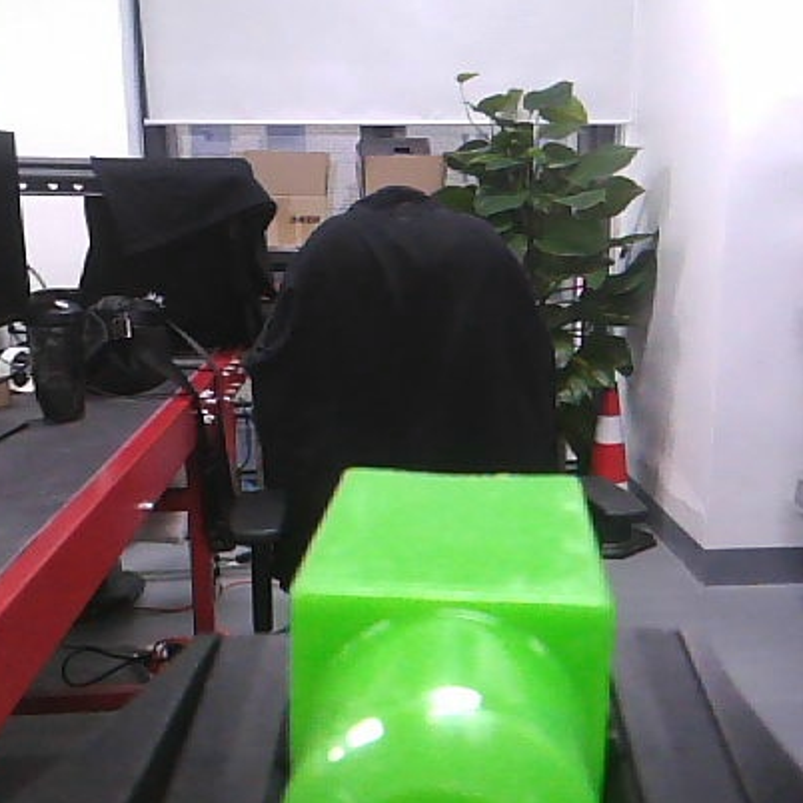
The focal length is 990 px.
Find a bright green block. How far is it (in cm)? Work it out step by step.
Location: (456, 604)
Endpoints: (292, 700), (606, 715)
Apparent size = √((606 - 292)² + (715 - 700)²) = 314 px
Real size ≈ 2.8 cm
Distance from the camera = focal length × real size / apparent size = 990 × 2.8 / 314 = 8.8 cm
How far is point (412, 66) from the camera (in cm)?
327.3
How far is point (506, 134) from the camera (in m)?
2.972
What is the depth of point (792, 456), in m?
2.702
